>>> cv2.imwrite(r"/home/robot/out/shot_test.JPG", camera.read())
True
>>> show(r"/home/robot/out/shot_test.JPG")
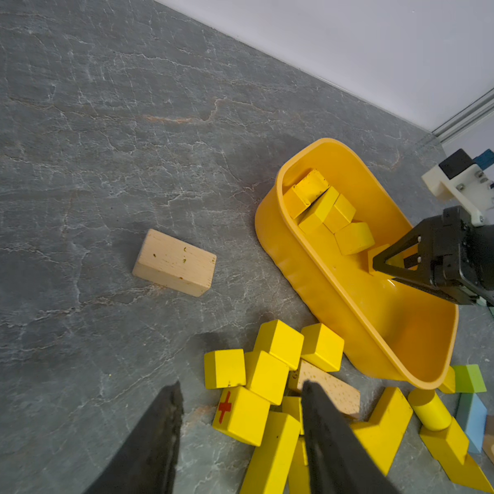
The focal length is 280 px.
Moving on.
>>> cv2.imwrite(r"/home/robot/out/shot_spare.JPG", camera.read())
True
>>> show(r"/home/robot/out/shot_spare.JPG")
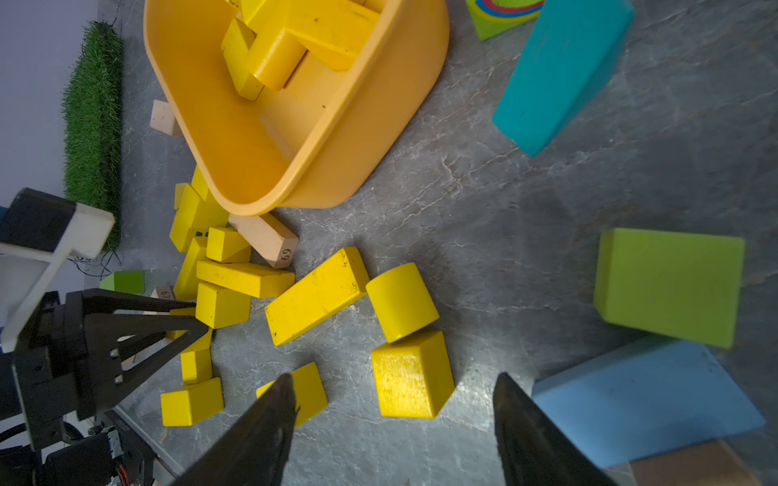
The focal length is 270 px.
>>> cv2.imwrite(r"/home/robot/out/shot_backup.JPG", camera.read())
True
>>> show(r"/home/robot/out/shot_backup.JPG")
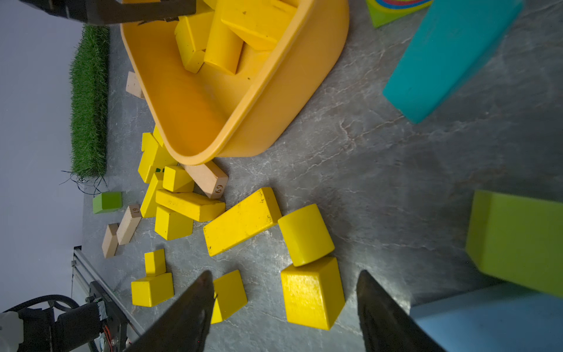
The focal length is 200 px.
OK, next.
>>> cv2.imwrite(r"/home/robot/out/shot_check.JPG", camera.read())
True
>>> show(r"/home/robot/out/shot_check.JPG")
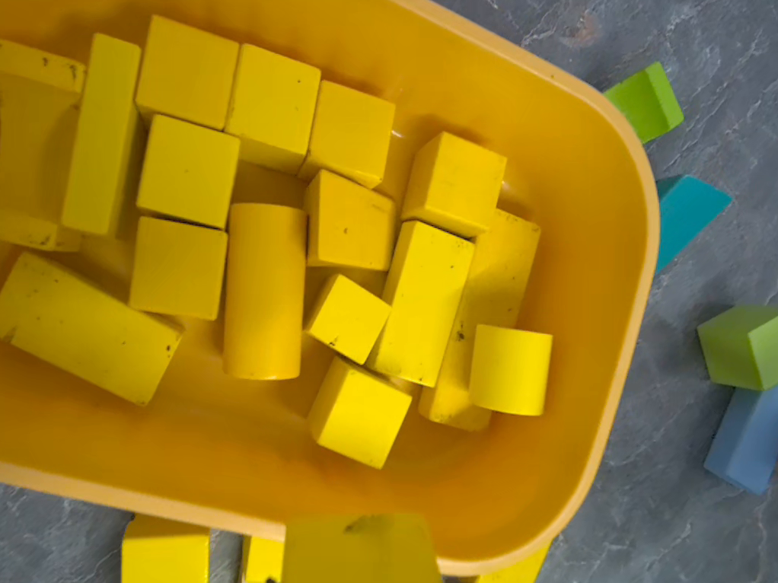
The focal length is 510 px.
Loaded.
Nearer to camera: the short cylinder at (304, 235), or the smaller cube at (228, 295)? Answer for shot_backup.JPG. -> The short cylinder
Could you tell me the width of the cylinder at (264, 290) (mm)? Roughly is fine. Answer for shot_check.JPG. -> 29 mm
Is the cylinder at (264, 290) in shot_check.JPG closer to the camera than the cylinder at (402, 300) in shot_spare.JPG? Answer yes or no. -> No
